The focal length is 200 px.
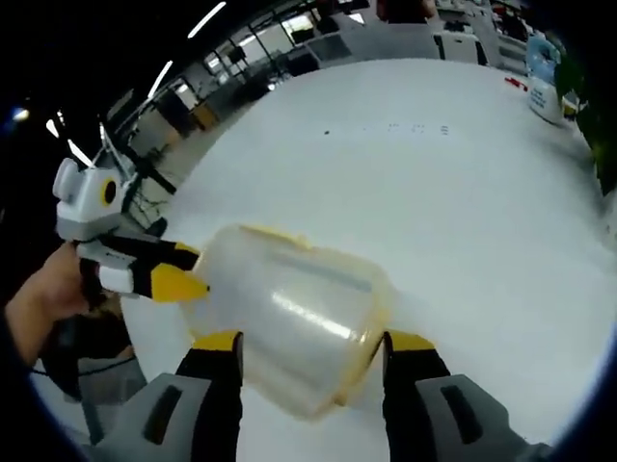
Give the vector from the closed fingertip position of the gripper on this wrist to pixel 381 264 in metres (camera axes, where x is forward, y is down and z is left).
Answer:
(0.059, -0.029, -0.055)

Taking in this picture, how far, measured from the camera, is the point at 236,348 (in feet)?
0.274

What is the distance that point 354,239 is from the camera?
21.3 centimetres

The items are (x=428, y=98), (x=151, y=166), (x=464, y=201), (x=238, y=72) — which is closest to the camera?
(x=464, y=201)

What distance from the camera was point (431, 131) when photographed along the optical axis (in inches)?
9.79

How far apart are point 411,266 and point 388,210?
7.0 cm

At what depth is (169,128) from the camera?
397.6cm

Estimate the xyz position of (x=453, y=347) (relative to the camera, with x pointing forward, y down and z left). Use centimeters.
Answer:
(12.0, 9.2, -11.7)

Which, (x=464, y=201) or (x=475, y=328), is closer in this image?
(x=475, y=328)

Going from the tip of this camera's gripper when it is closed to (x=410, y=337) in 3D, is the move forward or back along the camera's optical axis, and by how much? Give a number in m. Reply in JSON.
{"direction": "back", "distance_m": 0.043}

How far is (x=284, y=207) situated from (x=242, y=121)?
56.7 cm

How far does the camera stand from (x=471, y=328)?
0.394ft

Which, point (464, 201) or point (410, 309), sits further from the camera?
point (464, 201)

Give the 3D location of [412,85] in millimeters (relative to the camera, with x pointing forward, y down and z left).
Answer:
(351, -371, -245)

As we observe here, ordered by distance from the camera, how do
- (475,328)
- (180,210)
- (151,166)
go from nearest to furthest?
(475,328)
(180,210)
(151,166)

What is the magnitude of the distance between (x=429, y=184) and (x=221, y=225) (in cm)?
32.1

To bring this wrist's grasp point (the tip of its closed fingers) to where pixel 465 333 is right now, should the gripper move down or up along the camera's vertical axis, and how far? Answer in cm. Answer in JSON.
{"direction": "down", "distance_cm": 2.6}

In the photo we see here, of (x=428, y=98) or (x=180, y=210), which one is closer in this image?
(x=428, y=98)

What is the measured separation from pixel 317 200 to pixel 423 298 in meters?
0.174

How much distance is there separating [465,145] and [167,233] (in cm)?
63.9

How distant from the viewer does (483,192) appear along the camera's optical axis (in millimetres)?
171

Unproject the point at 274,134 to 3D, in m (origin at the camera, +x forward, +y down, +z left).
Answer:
(0.437, -0.244, 0.089)

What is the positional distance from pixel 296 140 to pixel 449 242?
33.3cm

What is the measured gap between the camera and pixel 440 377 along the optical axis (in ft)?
0.160

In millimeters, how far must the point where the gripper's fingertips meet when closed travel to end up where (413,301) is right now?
83

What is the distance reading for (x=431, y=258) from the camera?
168 millimetres

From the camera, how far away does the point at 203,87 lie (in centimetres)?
369.2
